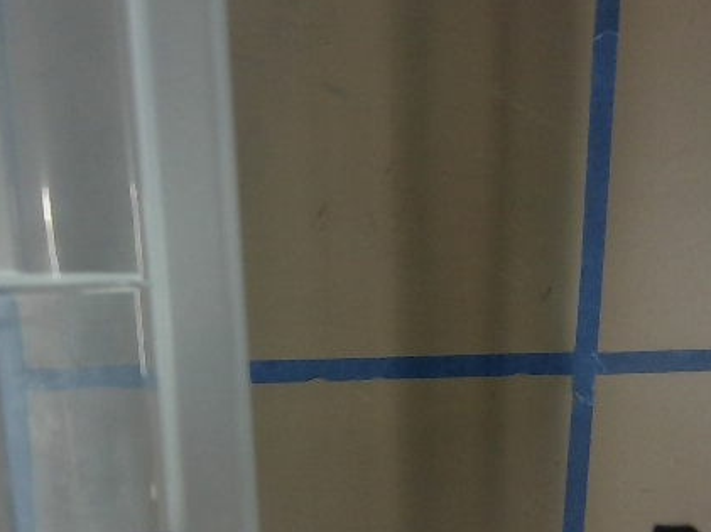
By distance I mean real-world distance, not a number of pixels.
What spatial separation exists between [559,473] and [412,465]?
0.07m

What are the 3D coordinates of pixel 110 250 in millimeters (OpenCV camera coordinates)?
(-96, -6, 307)

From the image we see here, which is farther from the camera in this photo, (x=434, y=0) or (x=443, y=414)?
(x=443, y=414)

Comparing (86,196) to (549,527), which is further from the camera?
(549,527)

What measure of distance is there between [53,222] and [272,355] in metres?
0.10

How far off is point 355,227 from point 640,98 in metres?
0.13

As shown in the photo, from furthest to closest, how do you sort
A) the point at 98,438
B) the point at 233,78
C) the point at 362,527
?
the point at 362,527 → the point at 98,438 → the point at 233,78

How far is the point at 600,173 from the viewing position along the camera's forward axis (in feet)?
1.05

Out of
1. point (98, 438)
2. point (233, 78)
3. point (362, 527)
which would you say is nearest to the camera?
point (233, 78)

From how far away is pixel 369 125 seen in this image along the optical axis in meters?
0.31

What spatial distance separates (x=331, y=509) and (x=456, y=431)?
6.4cm

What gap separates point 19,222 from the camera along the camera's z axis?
0.988 feet

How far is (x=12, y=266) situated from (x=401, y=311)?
0.507ft

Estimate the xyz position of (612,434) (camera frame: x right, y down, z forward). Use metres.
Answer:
(0.112, 0.074, 0.345)

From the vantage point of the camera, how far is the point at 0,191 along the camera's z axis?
29.8 centimetres

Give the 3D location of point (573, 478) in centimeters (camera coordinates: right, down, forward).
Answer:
(9.6, 9.4, 34.7)

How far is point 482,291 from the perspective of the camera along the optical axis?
326 millimetres

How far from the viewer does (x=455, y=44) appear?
30.4cm

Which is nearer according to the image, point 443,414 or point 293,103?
point 293,103

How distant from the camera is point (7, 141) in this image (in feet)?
0.97

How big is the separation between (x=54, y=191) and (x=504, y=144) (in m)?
0.18

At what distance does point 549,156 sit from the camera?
1.040 ft

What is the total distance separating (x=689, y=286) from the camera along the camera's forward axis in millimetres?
334
